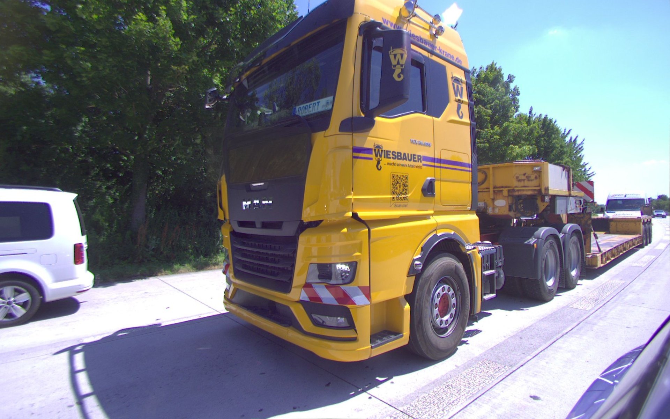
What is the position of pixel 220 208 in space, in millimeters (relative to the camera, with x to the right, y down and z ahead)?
(-1397, 36, 4376)

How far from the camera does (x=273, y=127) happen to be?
3475mm

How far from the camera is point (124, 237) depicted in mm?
9994

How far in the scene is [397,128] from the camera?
310 cm

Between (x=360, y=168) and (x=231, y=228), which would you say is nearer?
(x=360, y=168)

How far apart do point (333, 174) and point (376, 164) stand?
0.44 m

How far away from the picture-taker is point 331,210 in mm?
2756

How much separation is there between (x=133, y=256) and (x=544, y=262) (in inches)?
396

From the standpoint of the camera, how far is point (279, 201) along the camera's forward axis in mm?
3192

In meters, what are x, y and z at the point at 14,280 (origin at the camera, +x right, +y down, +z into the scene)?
(-4.20, 0.96, 4.60)

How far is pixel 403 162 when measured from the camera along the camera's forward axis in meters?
3.13

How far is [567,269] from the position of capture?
245 inches

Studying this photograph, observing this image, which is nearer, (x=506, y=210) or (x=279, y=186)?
(x=279, y=186)

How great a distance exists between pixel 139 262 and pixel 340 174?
30.3 feet

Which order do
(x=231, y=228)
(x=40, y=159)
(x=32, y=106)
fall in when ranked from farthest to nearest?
(x=40, y=159), (x=32, y=106), (x=231, y=228)

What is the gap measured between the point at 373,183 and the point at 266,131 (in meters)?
1.26

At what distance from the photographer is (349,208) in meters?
2.75

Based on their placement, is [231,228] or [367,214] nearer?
[367,214]

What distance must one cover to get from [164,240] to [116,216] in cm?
240

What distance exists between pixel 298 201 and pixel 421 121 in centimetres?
142

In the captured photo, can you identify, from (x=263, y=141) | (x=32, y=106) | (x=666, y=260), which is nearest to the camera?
(x=263, y=141)

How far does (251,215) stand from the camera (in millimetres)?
3659

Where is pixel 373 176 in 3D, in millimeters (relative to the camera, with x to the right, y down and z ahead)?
(365, -239, 2931)
